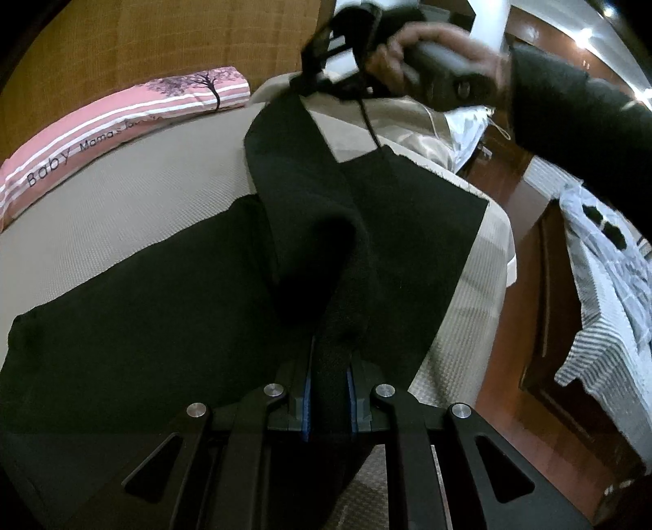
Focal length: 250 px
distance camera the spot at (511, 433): 60.5 centimetres.
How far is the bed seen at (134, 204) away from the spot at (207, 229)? 11.6 centimetres.
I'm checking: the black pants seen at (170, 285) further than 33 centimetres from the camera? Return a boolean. False
